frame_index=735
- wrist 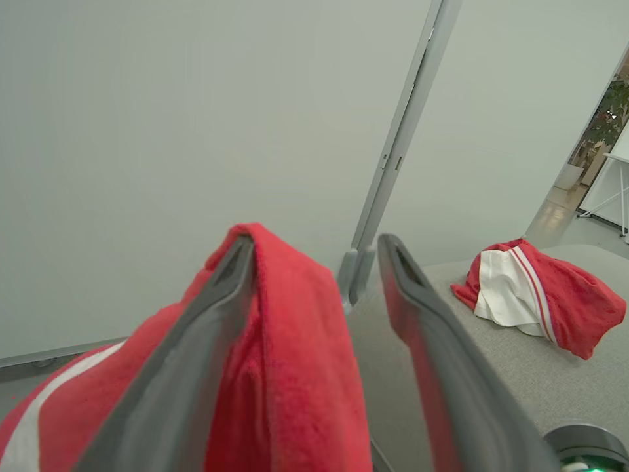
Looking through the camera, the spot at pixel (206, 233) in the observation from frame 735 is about 0.599 m away.
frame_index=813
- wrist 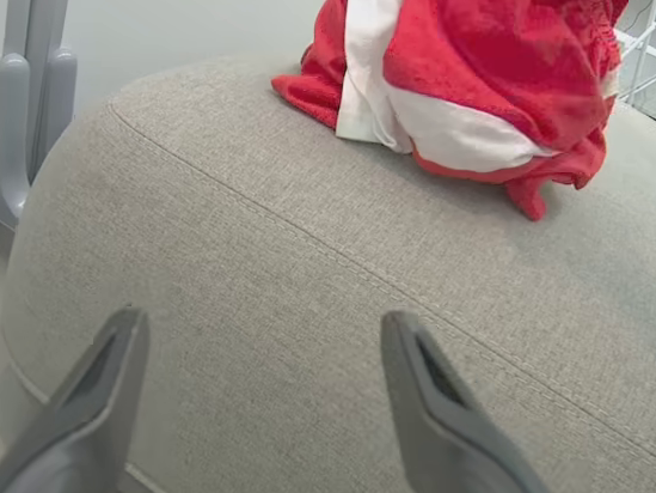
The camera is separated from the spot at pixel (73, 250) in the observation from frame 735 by 0.488 m.
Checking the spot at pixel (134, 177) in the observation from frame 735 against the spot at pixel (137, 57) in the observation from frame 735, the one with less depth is the spot at pixel (137, 57) in the observation from frame 735.
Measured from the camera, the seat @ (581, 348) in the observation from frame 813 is 0.304 m away.
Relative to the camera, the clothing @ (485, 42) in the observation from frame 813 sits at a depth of 0.330 m.
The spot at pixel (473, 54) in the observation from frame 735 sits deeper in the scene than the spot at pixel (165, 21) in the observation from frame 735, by 0.329 m.
